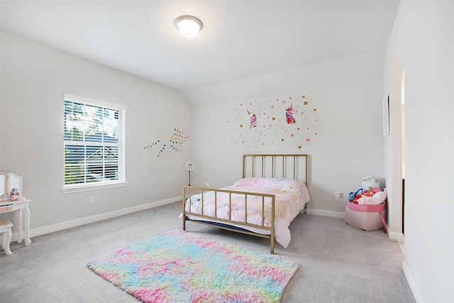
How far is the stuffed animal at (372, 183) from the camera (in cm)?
341.6
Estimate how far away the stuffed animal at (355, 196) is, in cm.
352.0
